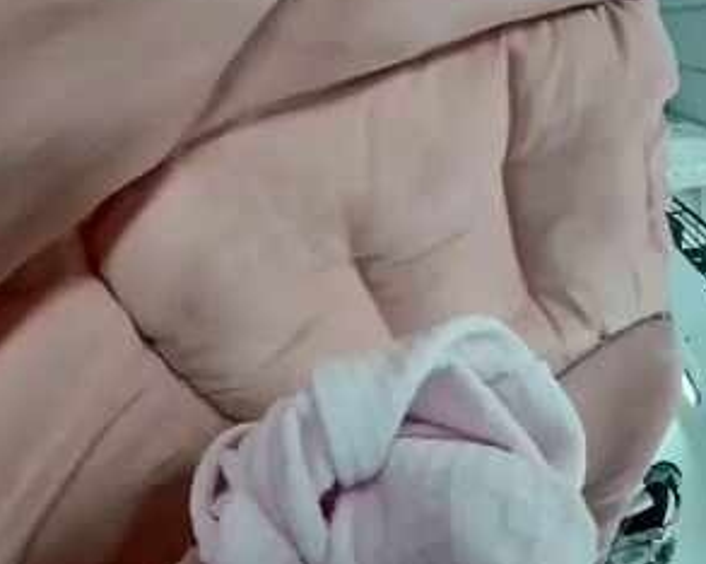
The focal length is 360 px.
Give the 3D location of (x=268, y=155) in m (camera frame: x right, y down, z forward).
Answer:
(-0.044, -0.067, 0.196)

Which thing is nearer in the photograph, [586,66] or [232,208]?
[232,208]

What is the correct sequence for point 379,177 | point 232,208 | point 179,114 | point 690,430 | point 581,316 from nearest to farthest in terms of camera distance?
point 179,114 → point 232,208 → point 379,177 → point 581,316 → point 690,430

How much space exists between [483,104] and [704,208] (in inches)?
252.28

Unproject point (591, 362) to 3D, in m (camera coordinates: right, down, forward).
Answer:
(0.271, 0.081, 0.352)

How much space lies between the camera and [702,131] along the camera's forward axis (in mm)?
899

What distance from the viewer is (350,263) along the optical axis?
0.244 meters

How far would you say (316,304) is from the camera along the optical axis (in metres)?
0.236

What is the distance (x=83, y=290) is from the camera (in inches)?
6.62

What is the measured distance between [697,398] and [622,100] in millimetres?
4465

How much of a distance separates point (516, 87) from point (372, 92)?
0.362 ft

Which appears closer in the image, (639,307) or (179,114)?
(179,114)

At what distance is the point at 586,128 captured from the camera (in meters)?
0.247

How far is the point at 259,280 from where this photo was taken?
0.209 m

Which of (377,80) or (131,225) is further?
(377,80)

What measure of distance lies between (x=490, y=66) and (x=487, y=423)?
0.243 meters

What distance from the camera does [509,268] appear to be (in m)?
0.302

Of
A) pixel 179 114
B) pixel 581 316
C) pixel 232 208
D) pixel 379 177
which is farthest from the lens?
pixel 581 316

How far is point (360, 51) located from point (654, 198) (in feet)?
0.974

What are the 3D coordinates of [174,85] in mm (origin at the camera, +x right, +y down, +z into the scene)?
(-66, -74, 130)

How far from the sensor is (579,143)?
0.253m

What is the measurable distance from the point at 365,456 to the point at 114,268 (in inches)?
6.15

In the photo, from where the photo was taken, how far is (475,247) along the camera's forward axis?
0.277 meters
